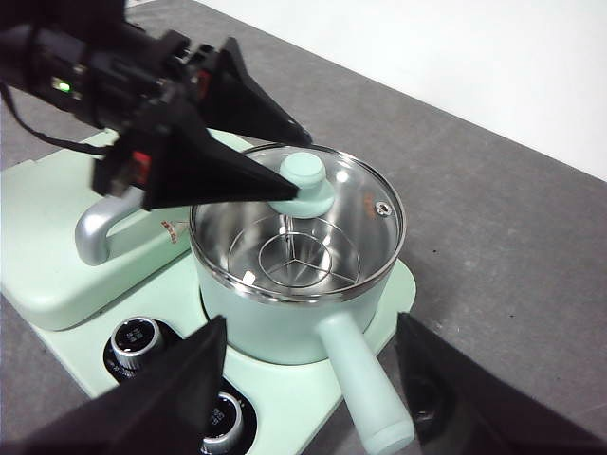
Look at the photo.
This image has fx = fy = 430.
1. From the wrist camera view, how far is the flat griddle @ 56,246 from the fingertips (millimeters)?
296 mm
2. whats the distance gripper tips -> the steel rack @ 294,256
Use millimeters.
232 mm
